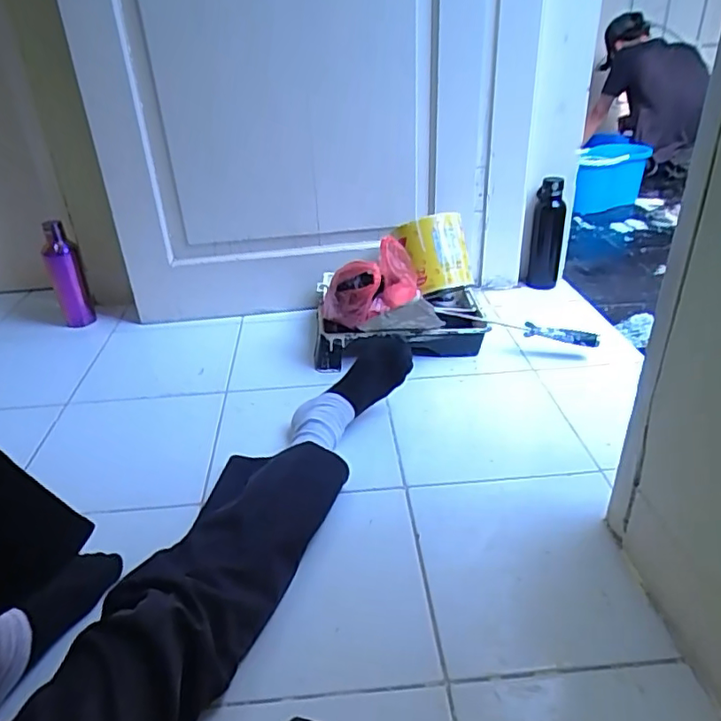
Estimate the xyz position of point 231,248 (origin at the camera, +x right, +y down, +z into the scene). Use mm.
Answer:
(-292, -254, 1317)

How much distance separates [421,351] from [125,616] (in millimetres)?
749

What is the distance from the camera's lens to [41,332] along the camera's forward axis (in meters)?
1.381

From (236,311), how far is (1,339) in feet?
1.905

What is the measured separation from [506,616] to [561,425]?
15.84 inches

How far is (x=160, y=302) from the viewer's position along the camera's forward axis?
4.427 feet

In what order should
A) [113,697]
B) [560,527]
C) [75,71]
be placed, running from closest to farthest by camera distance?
[113,697] → [560,527] → [75,71]

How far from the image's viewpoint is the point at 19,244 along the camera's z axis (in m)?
1.318

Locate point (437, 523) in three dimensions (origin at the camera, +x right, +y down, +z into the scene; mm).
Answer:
(107, 227, 812)

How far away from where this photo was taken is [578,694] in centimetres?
59.2

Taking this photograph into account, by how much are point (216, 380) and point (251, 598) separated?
2.016ft

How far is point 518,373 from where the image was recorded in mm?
1138

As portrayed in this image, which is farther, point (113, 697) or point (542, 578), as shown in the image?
point (542, 578)

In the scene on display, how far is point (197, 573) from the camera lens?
60.6 centimetres

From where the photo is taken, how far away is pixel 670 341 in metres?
0.635

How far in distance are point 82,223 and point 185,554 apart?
96.0 centimetres

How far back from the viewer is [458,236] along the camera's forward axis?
120.9 cm

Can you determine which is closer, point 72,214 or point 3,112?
point 3,112

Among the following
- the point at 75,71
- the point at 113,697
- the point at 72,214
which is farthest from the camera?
the point at 72,214

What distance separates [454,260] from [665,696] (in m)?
0.855

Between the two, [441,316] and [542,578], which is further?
[441,316]

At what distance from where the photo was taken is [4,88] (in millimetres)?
1183

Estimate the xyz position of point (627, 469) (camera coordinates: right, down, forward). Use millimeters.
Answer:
(333, 137, 726)
